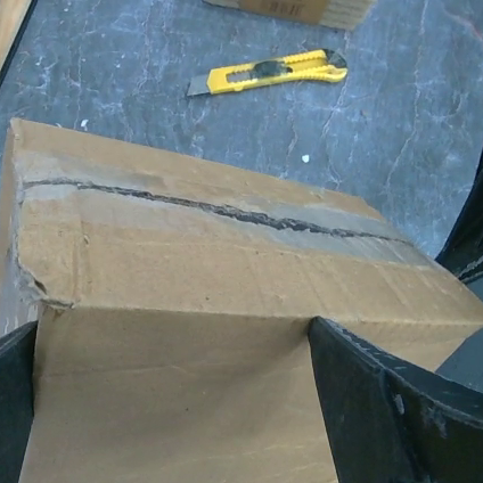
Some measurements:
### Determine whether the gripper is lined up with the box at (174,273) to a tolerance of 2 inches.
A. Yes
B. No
A

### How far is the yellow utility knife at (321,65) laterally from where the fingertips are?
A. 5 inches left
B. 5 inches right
B

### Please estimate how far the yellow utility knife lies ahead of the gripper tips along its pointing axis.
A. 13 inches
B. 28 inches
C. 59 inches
A

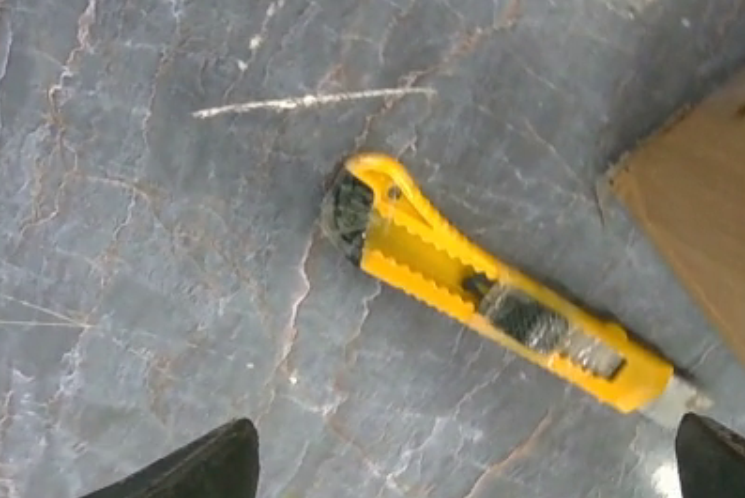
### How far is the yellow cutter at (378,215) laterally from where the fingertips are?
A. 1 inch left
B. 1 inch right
A

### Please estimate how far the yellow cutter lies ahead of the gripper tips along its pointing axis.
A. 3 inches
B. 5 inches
A

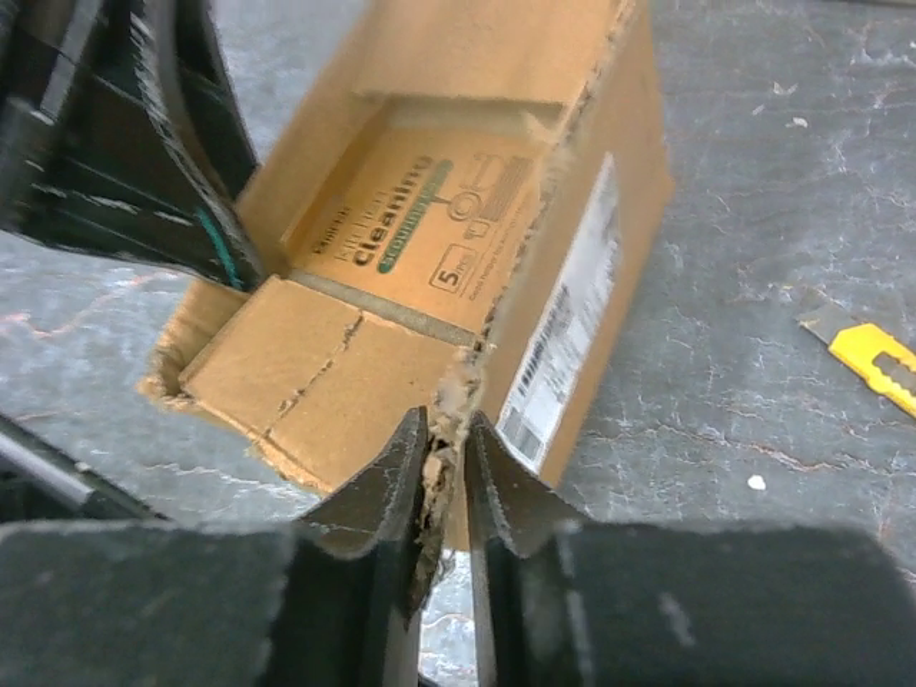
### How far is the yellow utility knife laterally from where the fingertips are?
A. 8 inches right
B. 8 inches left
A

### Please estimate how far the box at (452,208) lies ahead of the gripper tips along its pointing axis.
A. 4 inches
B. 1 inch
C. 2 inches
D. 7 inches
A

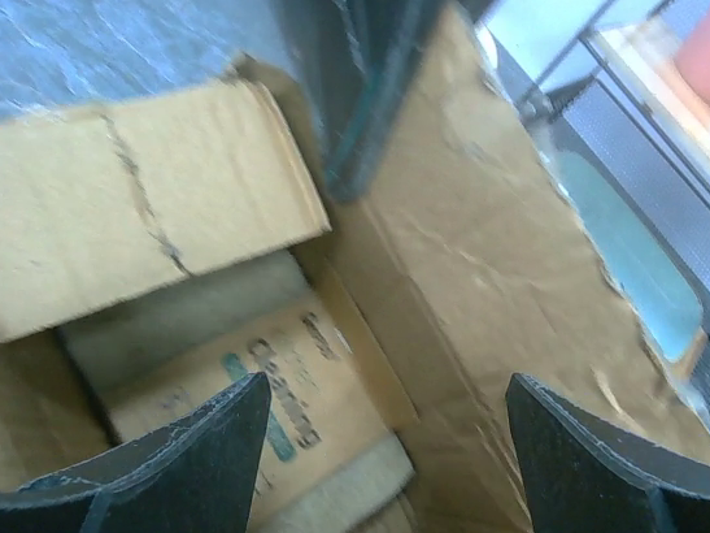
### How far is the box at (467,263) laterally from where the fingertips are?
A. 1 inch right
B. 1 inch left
A

